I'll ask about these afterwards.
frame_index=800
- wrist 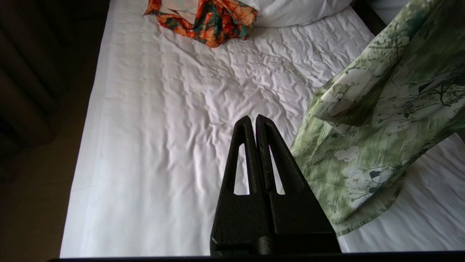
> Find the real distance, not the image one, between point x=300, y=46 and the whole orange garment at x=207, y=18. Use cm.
Roughly 39.1 centimeters
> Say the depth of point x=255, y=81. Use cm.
Roughly 82.3 centimeters
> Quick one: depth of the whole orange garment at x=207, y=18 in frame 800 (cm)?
Roughly 87.4 centimeters
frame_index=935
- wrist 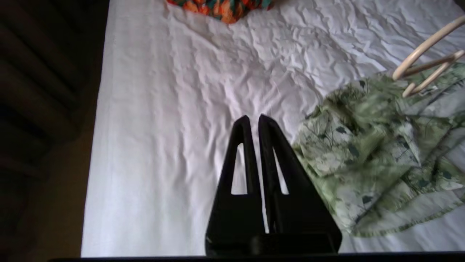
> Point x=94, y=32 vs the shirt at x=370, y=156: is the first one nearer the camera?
No
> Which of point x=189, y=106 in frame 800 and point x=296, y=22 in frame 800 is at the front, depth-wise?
Point x=189, y=106 in frame 800
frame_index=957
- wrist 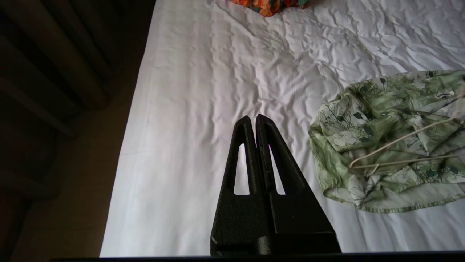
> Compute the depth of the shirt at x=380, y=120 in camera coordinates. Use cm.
Roughly 55.9 centimeters
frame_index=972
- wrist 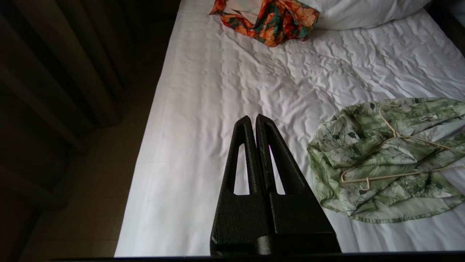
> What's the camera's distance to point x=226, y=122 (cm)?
Roughly 71.0 centimeters
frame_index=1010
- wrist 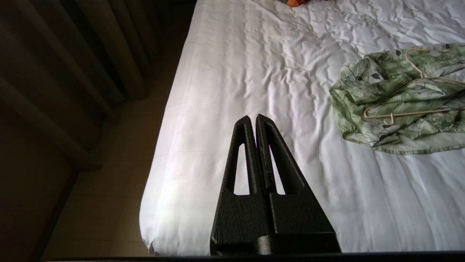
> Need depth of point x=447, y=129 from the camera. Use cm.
Roughly 56.6 centimeters
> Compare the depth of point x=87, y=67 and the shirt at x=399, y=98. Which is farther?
Point x=87, y=67
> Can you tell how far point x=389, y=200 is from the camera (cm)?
Roughly 48.7 centimeters
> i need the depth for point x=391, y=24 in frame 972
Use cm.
Roughly 100.9 centimeters
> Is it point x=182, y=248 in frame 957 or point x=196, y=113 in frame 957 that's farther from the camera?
Point x=196, y=113 in frame 957
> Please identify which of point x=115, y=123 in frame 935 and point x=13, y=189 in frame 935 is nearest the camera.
Point x=115, y=123 in frame 935
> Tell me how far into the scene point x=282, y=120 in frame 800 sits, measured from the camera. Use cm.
Roughly 73.6 centimeters
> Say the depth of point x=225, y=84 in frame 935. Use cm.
Roughly 64.4 centimeters
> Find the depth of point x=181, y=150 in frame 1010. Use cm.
Roughly 58.4 centimeters
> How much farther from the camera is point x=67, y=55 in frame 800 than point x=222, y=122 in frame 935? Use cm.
99.3 centimeters
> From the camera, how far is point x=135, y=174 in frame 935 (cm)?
Roughly 52.9 centimeters
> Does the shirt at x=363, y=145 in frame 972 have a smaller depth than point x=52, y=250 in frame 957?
Yes
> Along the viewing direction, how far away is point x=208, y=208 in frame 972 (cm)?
Roughly 56.0 centimeters
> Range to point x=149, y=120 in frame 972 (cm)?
Roughly 71.7 centimeters
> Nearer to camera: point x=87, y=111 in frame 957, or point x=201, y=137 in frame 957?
Point x=201, y=137 in frame 957
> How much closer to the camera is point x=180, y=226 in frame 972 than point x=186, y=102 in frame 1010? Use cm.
13.9 centimeters
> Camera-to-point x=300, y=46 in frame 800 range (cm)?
Roughly 95.8 centimeters
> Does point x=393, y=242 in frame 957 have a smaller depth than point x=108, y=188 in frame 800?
Yes
